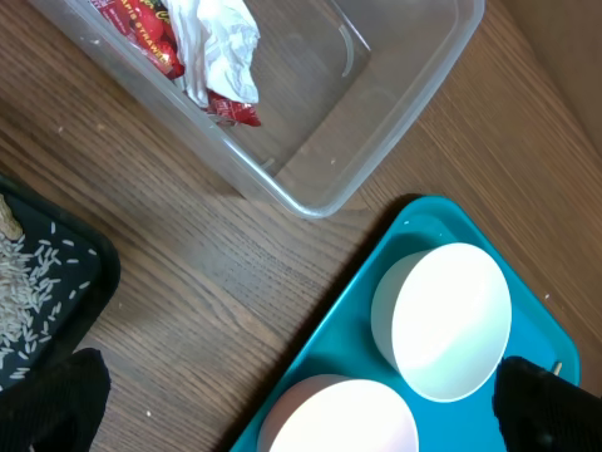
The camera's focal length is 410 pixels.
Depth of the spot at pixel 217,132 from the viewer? Approx. 0.179 metres
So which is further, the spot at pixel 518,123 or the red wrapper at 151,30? The spot at pixel 518,123
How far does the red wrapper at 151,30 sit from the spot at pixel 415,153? Approx. 0.222 metres
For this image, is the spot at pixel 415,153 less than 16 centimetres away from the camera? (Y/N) N
